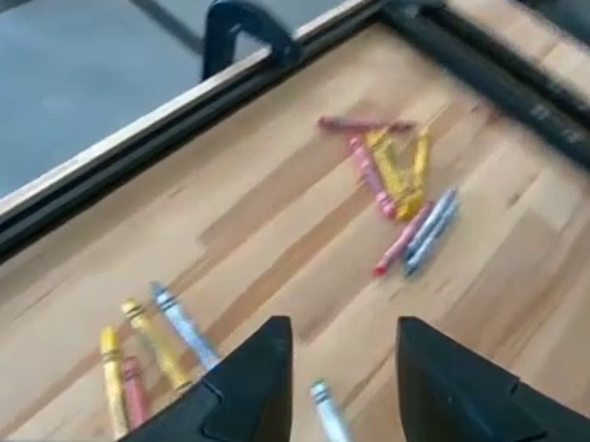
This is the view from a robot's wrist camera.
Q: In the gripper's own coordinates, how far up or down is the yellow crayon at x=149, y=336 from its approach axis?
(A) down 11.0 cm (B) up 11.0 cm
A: (A) down 11.0 cm
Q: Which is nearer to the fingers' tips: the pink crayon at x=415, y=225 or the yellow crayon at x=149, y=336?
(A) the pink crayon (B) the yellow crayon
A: (B) the yellow crayon
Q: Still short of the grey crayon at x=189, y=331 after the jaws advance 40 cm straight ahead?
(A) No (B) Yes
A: (A) No
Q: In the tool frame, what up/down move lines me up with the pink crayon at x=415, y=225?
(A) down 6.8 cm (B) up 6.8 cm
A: (A) down 6.8 cm
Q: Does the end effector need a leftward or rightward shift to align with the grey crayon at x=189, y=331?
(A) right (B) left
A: (B) left
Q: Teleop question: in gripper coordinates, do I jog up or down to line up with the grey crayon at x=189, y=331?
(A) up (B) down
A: (B) down
